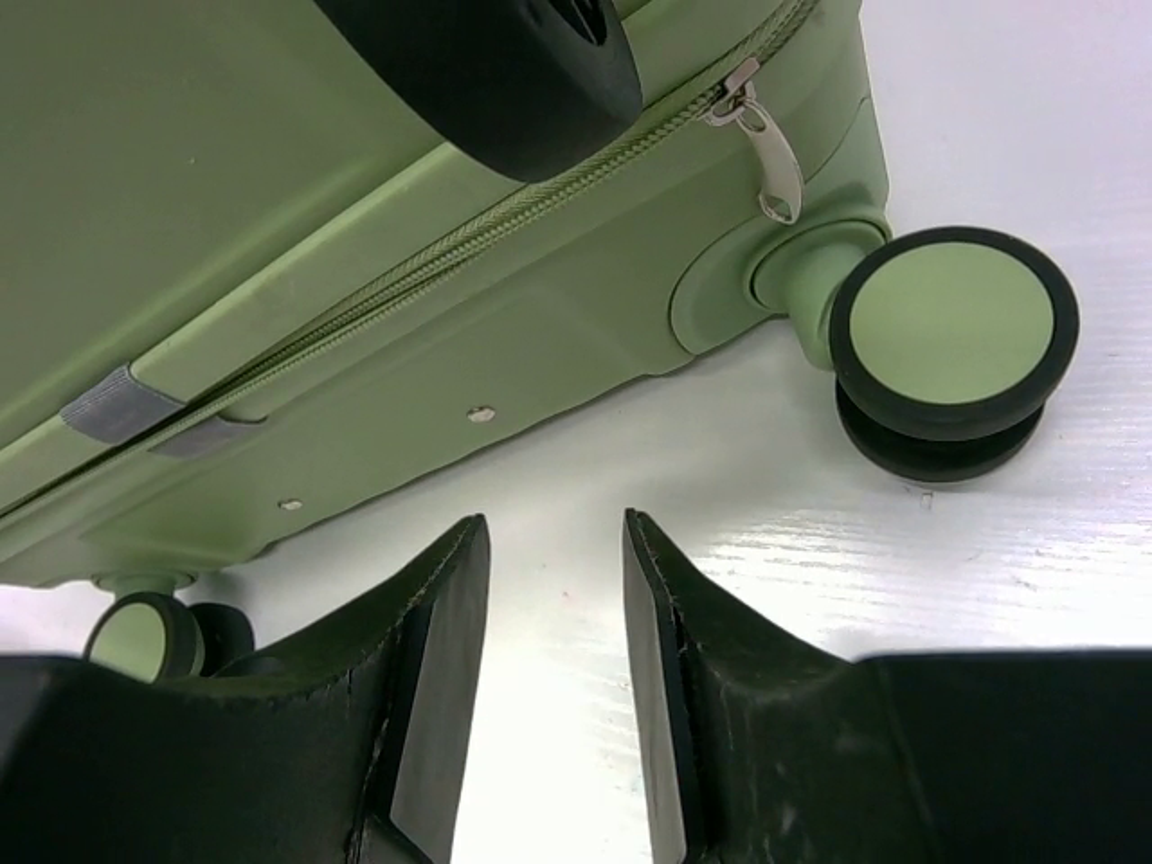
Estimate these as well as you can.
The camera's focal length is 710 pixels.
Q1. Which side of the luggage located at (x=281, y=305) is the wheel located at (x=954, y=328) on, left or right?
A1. right

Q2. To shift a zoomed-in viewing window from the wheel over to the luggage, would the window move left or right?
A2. left

